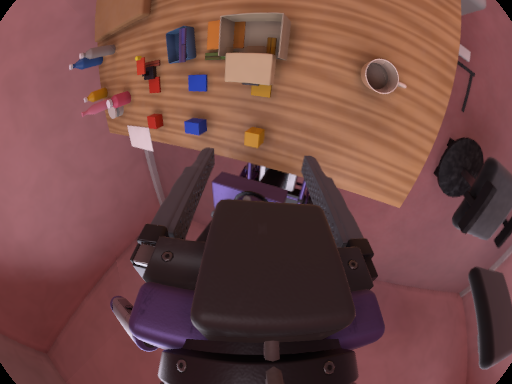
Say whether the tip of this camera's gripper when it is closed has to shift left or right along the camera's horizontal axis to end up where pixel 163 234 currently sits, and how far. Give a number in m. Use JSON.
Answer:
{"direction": "left", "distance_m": 0.044}

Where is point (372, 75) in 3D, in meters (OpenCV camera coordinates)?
(0.325, -0.325, 0.373)

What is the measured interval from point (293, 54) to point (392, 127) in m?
0.368

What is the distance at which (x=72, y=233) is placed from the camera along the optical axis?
3.903ft

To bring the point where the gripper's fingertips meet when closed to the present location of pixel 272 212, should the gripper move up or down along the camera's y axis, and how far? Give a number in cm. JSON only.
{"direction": "down", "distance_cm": 3.5}

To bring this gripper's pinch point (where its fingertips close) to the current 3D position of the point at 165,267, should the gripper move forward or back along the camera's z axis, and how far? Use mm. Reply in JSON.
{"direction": "back", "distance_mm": 113}

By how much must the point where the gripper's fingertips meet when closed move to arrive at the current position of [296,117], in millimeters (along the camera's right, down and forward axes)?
(125, -206, 379)

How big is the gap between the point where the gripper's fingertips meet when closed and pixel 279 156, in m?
0.500

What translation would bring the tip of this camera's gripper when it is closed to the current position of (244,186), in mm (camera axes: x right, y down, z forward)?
(-43, 10, 487)

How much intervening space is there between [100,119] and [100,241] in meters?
1.356

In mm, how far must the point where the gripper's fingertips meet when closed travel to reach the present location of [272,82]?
399

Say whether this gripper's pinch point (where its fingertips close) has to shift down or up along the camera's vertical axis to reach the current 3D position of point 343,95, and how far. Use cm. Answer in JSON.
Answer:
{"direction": "up", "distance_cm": 25.1}

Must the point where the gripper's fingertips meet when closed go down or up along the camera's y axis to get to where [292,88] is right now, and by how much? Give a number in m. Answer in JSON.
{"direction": "up", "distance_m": 0.283}

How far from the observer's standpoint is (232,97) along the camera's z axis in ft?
1.896

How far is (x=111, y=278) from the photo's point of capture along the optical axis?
5.350 feet

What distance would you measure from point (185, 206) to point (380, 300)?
8.594ft

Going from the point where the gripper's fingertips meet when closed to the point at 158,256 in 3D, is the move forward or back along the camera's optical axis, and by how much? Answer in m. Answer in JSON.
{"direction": "back", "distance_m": 0.110}

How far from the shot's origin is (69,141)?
100.0cm

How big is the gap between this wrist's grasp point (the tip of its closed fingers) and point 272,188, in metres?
0.493

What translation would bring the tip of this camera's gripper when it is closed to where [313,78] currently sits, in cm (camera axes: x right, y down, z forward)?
(16.5, -30.1, 28.7)
